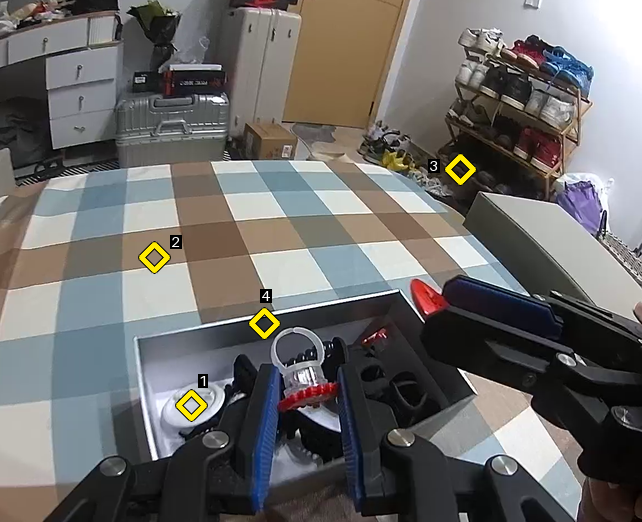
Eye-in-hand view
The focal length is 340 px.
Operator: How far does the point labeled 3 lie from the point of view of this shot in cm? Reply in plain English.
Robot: It's about 155.6 cm away.
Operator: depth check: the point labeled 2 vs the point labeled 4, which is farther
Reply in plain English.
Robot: The point labeled 2, I'd say.
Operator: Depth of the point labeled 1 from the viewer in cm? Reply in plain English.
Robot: Approximately 18.5 cm.
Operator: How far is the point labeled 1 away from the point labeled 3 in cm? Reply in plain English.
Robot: Close to 166.9 cm.
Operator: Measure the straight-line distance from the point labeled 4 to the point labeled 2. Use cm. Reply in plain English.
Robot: Estimated: 16.7 cm.
